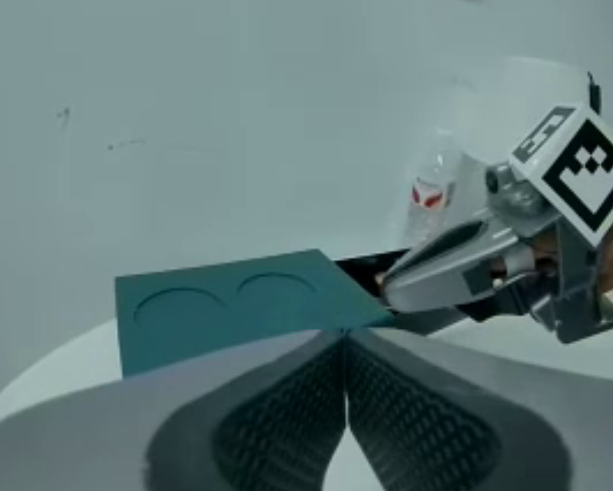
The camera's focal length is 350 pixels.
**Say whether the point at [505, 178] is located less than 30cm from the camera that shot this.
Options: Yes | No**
Yes

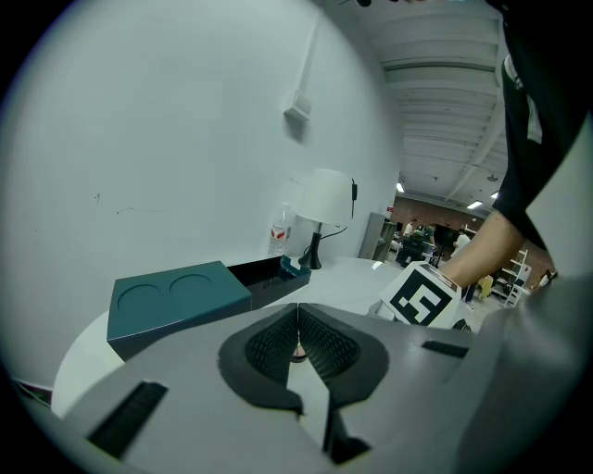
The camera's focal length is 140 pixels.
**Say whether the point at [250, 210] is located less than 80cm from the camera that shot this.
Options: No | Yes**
Yes

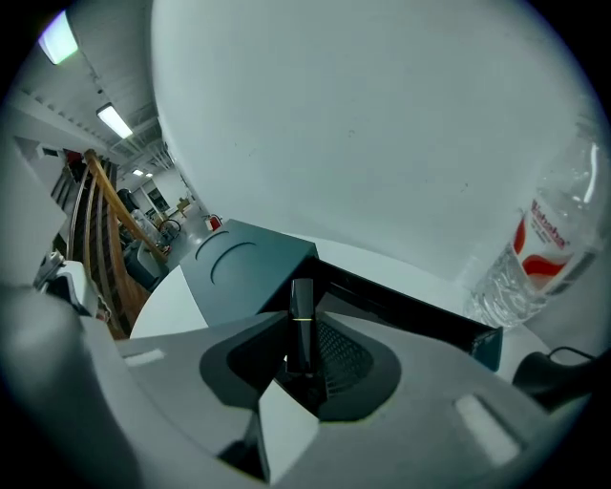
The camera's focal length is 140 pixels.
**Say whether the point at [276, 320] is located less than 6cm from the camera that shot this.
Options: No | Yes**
No

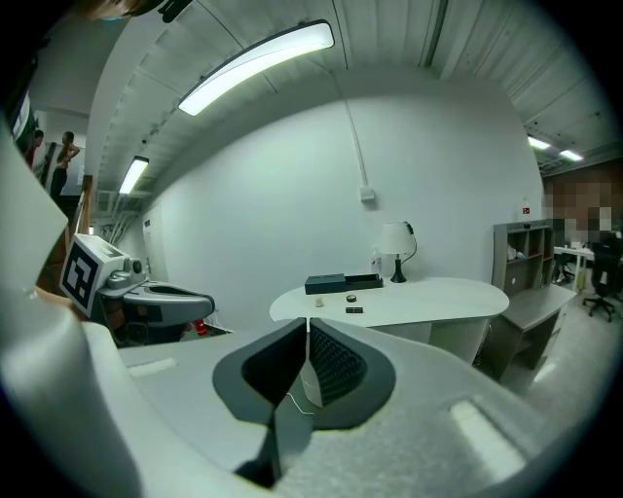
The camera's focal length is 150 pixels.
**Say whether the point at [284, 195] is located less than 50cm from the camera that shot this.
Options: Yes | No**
No

